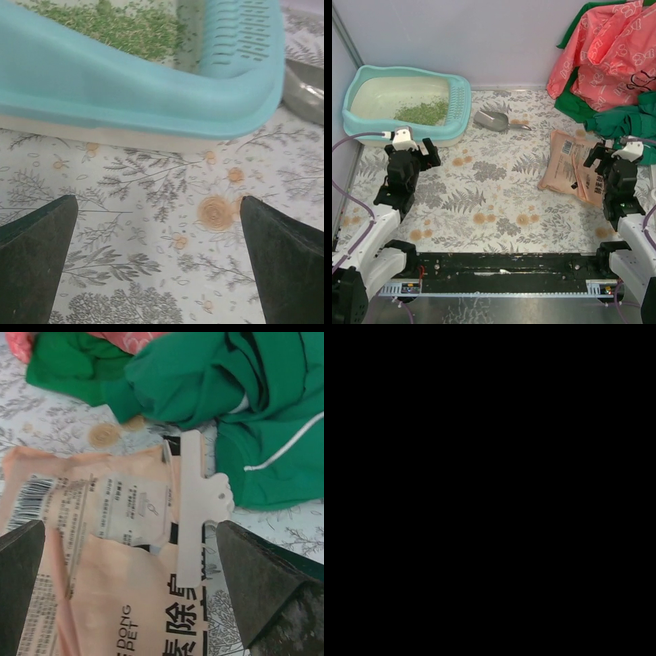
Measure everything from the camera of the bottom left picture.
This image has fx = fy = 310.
distance from fingertips to the peach bag at (126, 600) - 11 centimeters
